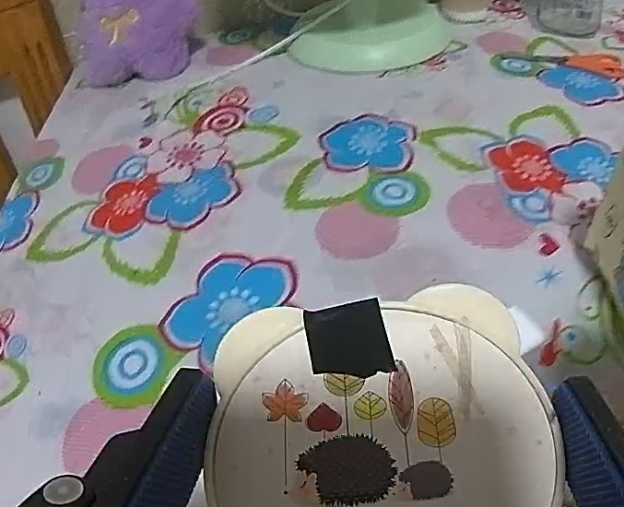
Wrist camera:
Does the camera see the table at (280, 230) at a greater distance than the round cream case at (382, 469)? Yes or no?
Yes.
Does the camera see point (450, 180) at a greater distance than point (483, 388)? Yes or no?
Yes.
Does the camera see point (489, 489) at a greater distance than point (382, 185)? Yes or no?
No.
